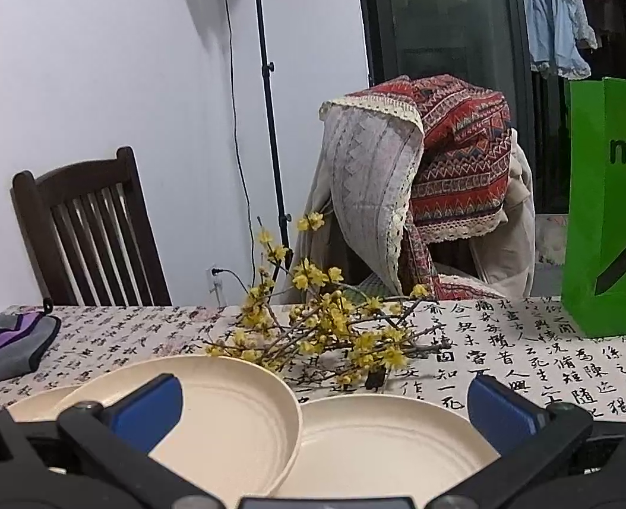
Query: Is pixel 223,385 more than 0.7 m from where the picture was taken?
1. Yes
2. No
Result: 2. No
